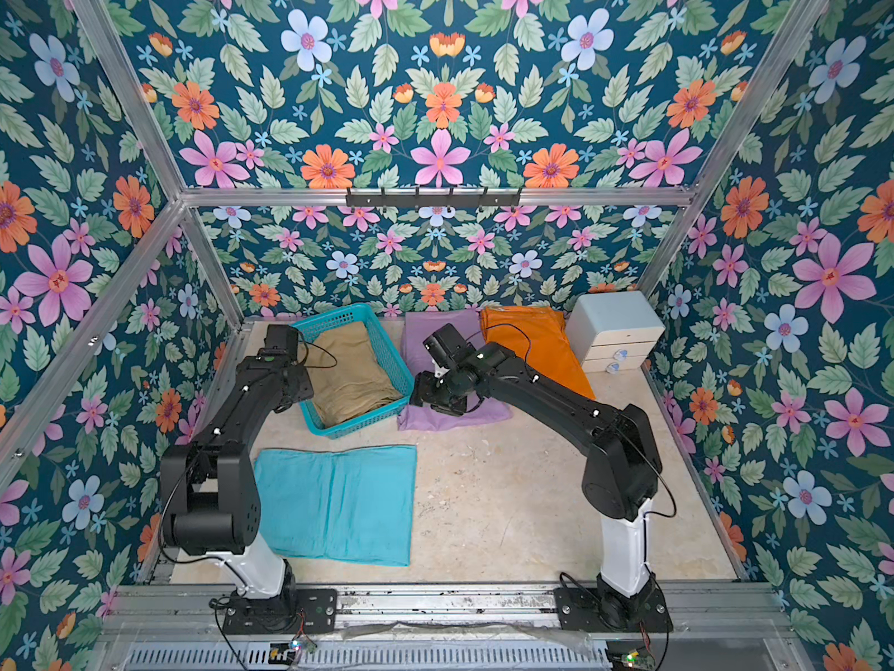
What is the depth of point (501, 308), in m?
1.235
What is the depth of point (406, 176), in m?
0.928
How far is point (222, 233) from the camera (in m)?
1.043
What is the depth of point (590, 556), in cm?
82.2
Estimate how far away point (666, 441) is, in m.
0.980
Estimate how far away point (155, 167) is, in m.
0.882
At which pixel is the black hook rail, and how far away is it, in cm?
(417, 200), 94.0 cm
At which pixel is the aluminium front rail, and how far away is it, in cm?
(161, 626), 73.9 cm
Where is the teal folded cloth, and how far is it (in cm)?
(356, 504), 86.2 cm
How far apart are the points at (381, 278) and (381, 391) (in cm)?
34.8
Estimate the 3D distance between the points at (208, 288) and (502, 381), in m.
0.894
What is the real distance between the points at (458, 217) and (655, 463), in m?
0.711
